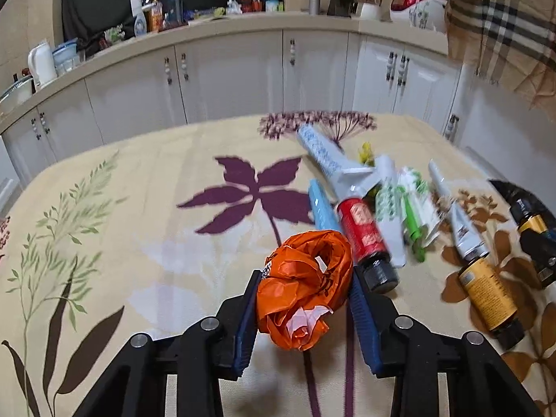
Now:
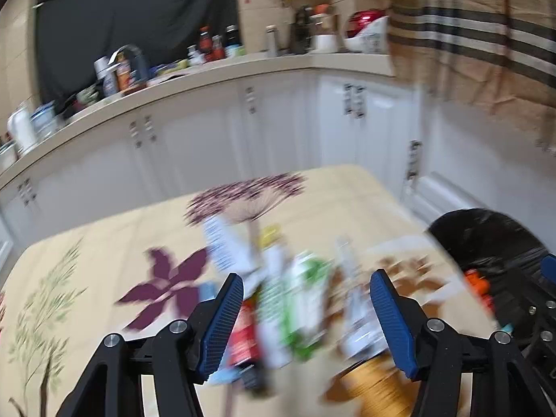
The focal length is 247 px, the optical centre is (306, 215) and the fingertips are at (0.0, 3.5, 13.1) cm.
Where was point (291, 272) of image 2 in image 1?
[405, 178]
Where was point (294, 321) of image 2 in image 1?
[417, 219]
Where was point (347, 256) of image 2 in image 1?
[441, 178]
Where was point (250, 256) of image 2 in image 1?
[355, 163]
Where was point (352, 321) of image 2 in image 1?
[457, 228]
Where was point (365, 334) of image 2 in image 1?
[469, 238]
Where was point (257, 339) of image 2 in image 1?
[382, 235]
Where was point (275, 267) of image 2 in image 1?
[389, 172]
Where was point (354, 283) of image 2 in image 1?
[450, 200]
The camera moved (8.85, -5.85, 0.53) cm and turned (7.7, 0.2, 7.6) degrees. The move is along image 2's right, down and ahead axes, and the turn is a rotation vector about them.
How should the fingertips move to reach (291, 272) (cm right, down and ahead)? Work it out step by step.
In image 1: (405, 178)
Lens distortion: small
Without the rotation = (405, 178) rotated by (-7.7, -0.2, -7.6) degrees = (399, 199)
Parallax in x = 399 - 291 = 108 px
Pixels from centre = 399 - 306 = 93 px
Depth = (focal length × move right - pixels from centre × move ahead) / parallax = (247 × 8.85 - 93 × 0.53) / 108 = (2185.95 - 49.29) / 108 = 2136.66 / 108 = 19.8 cm
Right of the camera = (x - centre x) × depth / focal length = (291 - 306) × 19.8 / 247 = -1.2 cm
Down from the camera = (y - centre y) × depth / focal length = (272 - 215) × 19.8 / 247 = 4.6 cm
From the fingertips = (right, down, depth) - fingertips = (-1.2, 4.6, 19.8) - (0.0, 3.5, 13.1) = (-1.2, 1.1, 6.7) cm
Is that point where the fingertips would close? no
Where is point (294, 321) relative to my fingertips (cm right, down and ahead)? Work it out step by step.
In image 1: (417, 219)
Lens distortion: too large to triangulate
Depth by eye ≈ 15.6 cm
Right of the camera ≈ -0.8 cm
Down from the camera ≈ 7.2 cm
From the fingertips = (right, down, depth) - fingertips = (-0.8, 7.2, 15.6) - (0.0, 3.5, 13.1) = (-0.8, 3.7, 2.5) cm
Is that point where the fingertips would close? no
